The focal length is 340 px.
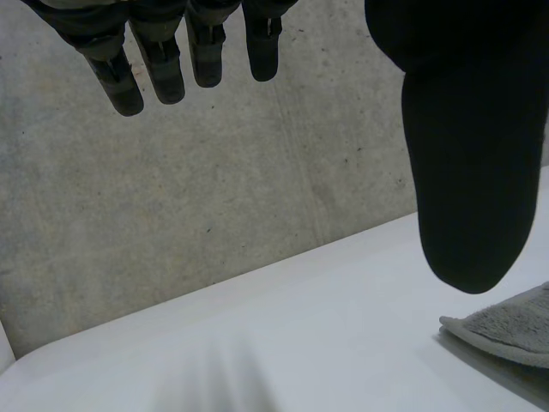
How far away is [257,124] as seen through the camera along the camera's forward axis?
2.136 ft

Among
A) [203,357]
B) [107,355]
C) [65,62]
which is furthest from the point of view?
[65,62]

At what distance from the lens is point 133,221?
23.64 inches

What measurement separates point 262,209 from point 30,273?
413 mm

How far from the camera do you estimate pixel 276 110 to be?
0.660 metres

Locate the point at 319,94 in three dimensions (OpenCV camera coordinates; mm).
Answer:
(89, -231, 680)

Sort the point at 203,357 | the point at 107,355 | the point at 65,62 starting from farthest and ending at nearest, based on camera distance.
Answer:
the point at 65,62, the point at 107,355, the point at 203,357

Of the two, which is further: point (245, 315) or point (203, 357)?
point (245, 315)

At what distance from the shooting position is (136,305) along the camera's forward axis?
23.78 inches

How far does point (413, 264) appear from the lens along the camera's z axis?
45.3 cm

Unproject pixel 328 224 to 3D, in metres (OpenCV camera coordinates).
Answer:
(0.110, 0.032, 0.694)

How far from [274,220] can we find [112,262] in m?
0.303

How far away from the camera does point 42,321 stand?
0.569m

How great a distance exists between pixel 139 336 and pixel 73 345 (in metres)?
0.132

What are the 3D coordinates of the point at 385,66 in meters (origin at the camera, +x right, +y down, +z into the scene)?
(0.236, -0.305, 0.716)

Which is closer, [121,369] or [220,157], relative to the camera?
[121,369]

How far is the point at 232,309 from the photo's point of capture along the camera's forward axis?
0.479 metres

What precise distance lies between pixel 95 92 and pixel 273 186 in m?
0.356

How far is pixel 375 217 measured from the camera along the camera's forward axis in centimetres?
72.0

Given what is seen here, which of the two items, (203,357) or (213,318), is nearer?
(203,357)

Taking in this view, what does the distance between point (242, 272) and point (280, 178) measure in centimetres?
19.7

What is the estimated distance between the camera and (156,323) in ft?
1.682

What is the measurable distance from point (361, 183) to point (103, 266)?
0.523m
